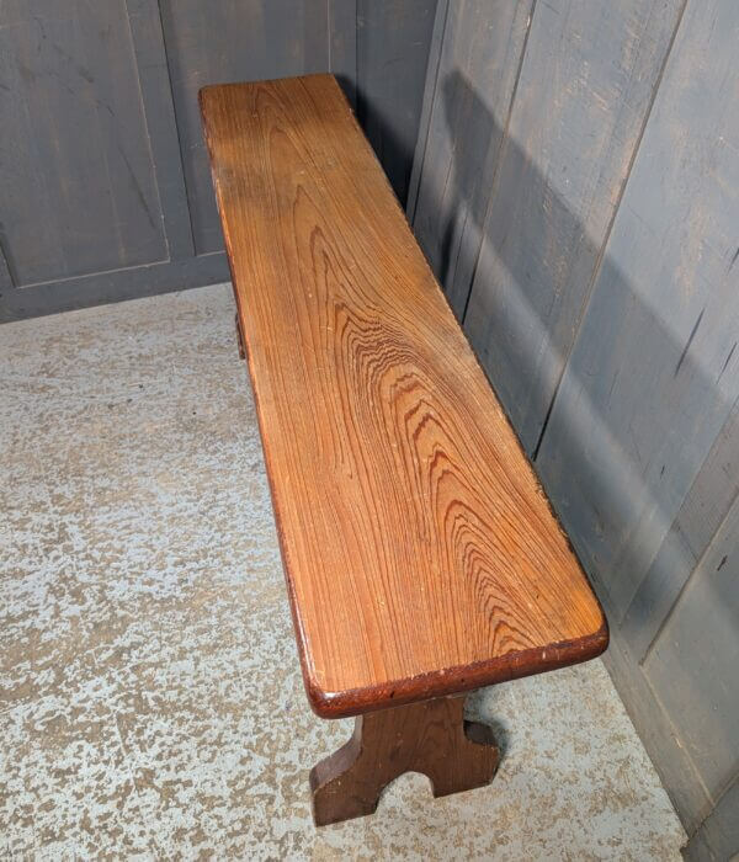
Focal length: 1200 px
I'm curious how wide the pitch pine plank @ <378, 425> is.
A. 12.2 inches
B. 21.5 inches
A. 12.2 inches
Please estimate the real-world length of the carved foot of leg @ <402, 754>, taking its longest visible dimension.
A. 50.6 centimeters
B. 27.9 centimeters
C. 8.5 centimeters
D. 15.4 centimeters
B. 27.9 centimeters
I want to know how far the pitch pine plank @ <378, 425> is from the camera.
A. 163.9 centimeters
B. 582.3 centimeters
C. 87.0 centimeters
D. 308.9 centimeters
A. 163.9 centimeters
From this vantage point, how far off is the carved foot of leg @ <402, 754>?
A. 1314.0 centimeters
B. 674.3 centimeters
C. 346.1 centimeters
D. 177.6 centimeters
D. 177.6 centimeters
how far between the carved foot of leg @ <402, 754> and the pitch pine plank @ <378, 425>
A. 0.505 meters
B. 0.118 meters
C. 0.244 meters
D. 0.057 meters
A. 0.505 meters
